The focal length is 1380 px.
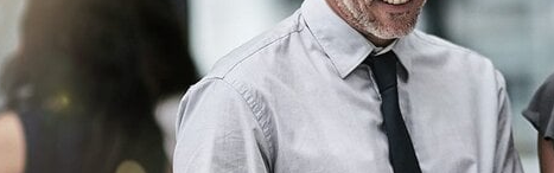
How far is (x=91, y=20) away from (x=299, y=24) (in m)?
2.09

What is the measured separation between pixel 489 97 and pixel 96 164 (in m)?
2.08

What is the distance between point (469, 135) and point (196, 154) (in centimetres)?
42

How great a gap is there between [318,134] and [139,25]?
84.6 inches

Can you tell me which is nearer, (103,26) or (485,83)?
(485,83)

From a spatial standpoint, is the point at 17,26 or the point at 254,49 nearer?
the point at 254,49

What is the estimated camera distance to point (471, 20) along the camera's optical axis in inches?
158

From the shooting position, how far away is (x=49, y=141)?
392 centimetres

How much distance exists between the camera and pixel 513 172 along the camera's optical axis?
2.09m

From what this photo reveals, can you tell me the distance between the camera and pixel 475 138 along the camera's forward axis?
2.05 meters

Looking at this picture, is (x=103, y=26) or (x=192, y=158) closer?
(x=192, y=158)

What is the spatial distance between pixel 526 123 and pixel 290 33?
1.86 metres

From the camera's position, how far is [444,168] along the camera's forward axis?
2.01 meters

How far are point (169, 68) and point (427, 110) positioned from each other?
6.74 feet

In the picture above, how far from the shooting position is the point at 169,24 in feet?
13.2

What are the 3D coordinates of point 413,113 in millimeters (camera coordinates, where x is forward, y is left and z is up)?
(2036, -201, -39)

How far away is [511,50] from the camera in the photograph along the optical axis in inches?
158

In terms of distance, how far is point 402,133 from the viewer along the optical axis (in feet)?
6.52

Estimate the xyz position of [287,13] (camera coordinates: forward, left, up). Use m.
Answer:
(4.05, -0.03, 0.21)

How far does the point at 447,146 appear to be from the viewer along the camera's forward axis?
6.65 ft

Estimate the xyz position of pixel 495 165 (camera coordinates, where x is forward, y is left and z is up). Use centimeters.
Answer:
(207, -33, -12)
